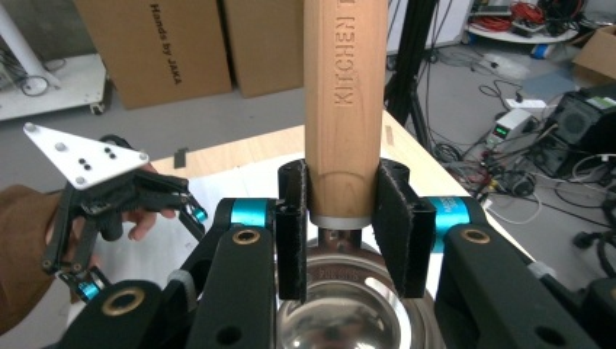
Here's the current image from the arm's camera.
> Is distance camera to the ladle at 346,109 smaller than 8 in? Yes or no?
yes
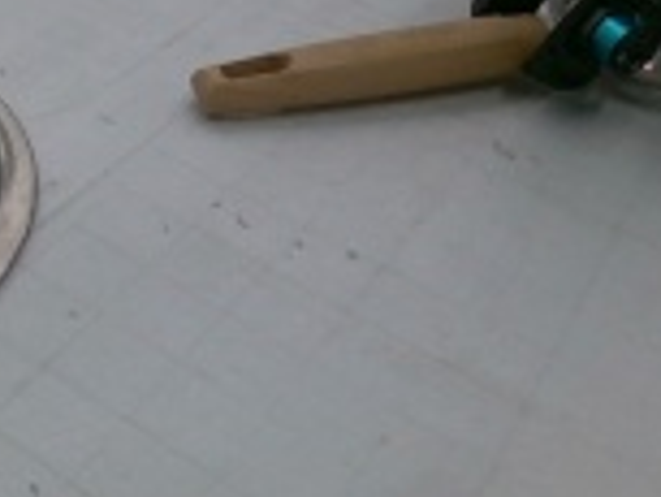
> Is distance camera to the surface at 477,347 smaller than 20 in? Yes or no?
yes
